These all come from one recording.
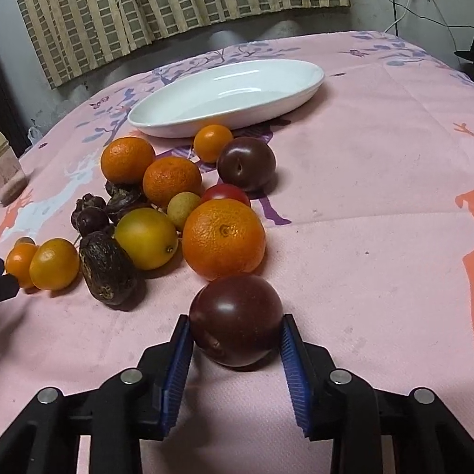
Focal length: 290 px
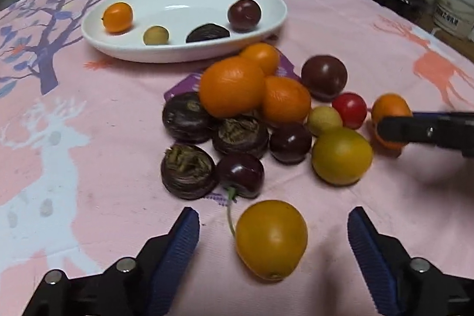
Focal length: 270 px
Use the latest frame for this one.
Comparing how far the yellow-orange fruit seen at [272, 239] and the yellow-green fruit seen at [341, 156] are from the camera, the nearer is the yellow-orange fruit.
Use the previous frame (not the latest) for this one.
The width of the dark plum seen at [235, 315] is 3.5 cm.
